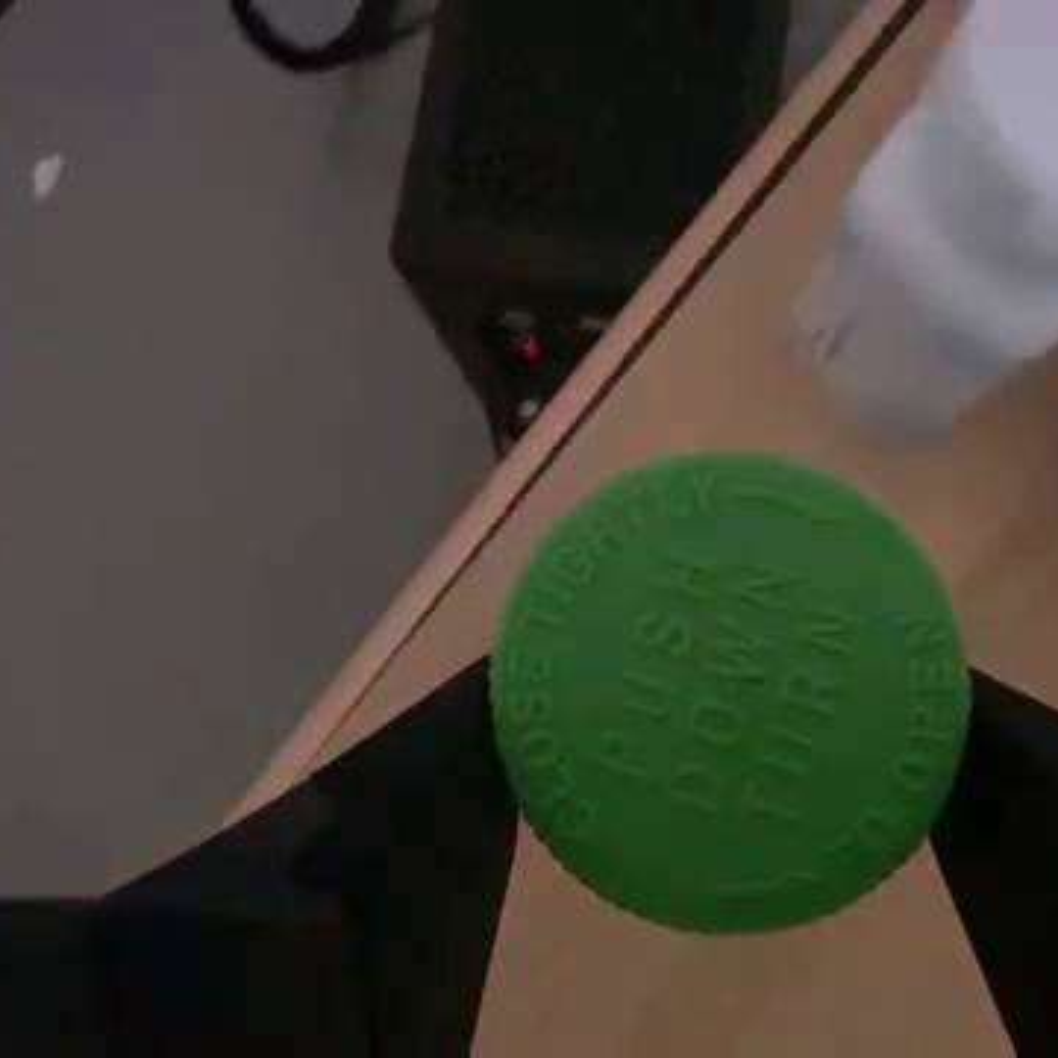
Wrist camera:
the green cap depth from viewpoint: 8.4 cm
the green cap real width: 4.2 cm
